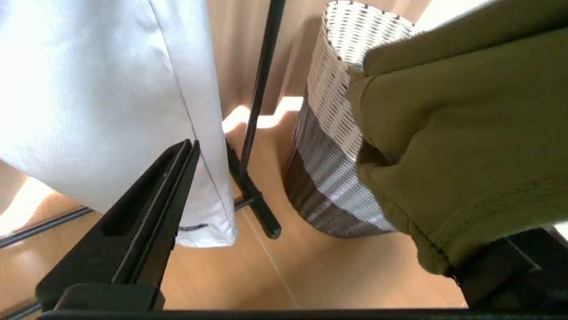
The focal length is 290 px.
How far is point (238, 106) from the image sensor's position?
34.86 inches

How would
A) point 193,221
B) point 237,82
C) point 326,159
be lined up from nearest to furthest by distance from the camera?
point 193,221 < point 326,159 < point 237,82

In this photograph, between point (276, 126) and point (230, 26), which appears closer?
point (230, 26)

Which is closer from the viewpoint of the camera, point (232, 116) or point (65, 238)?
point (65, 238)

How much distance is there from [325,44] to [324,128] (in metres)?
0.154

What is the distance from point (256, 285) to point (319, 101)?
458 mm

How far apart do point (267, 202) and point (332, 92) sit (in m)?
0.411

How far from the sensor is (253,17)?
65.4 centimetres

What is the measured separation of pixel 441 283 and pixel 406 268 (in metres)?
0.111

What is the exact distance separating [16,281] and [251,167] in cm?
58.8

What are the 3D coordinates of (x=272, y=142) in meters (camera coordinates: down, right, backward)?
(-0.048, -0.031, -0.938)

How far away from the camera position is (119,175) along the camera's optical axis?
0.313 meters

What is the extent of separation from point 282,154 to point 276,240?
0.276 m

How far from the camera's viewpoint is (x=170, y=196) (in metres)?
0.130

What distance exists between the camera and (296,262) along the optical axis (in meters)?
0.747

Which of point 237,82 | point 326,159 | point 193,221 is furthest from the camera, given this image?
point 237,82

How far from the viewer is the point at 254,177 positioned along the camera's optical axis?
85.7 centimetres

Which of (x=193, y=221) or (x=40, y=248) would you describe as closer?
(x=193, y=221)

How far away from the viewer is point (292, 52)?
2.663 feet

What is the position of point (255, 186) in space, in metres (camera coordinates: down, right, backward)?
(0.079, -0.073, -0.801)

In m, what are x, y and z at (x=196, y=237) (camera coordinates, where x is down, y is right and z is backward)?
(0.118, -0.125, -0.426)

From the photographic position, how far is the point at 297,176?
0.737 meters

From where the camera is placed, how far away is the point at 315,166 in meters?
0.650
